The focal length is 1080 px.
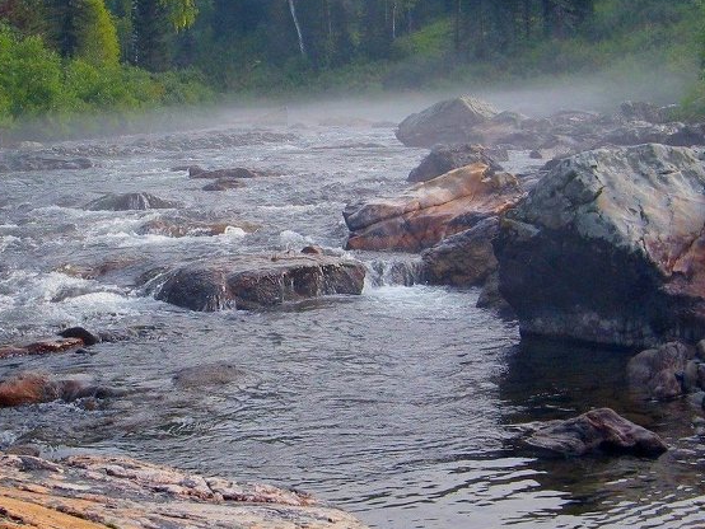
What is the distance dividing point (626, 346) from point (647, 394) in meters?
1.98

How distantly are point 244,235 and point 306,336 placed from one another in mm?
6772

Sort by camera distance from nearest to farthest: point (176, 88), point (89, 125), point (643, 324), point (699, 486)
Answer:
point (699, 486) < point (643, 324) < point (89, 125) < point (176, 88)

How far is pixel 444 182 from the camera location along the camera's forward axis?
64.0 feet

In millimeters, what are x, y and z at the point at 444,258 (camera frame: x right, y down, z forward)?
(1343, -86, 16175)

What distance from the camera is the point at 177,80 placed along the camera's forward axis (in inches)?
2297

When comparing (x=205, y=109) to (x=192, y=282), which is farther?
(x=205, y=109)

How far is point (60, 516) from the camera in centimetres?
394

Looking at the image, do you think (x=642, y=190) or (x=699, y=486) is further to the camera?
(x=642, y=190)

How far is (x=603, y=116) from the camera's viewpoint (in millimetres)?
41802

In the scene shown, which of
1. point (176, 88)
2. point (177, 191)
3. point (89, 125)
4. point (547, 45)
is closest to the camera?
point (177, 191)

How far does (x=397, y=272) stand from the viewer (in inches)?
637

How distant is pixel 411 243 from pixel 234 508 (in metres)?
13.4

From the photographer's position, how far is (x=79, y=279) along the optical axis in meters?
16.1

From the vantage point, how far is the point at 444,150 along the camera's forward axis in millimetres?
26760

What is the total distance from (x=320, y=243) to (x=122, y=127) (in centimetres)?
3134

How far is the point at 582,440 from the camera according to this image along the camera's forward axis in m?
8.91

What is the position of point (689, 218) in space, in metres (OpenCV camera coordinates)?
(3.80, -0.53, 12.76)

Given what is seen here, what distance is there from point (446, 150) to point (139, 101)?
28172 millimetres

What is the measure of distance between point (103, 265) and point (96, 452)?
317 inches

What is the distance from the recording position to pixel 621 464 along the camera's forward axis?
855 centimetres

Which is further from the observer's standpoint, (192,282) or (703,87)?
(703,87)

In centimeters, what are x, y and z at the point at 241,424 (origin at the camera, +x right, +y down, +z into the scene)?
(-102, 146, 982)
